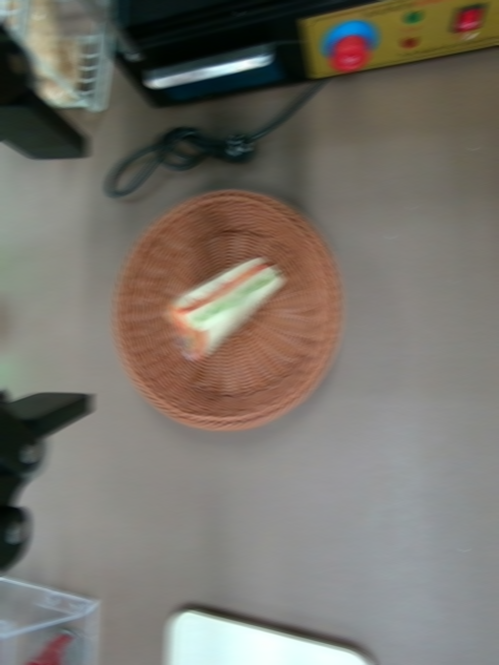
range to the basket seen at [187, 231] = 53.7cm
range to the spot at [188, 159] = 56.1cm
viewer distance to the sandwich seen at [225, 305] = 46.0cm
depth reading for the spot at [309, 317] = 51.6cm
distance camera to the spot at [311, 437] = 51.1cm
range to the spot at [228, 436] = 53.8cm
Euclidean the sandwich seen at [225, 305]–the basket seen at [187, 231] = 13.9cm
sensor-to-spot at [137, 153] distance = 57.9cm
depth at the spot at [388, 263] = 50.4cm
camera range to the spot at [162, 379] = 53.2cm
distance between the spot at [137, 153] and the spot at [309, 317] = 34.1cm
